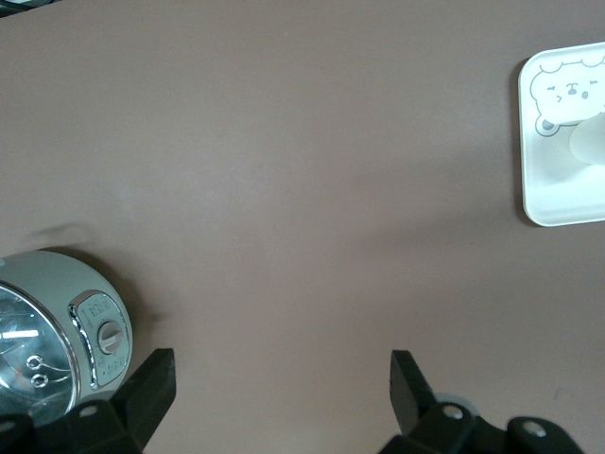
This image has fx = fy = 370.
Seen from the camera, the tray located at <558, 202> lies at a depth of 19.1 inches.
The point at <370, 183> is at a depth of 19.6 inches.
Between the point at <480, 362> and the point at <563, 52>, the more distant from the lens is the point at <480, 362>.
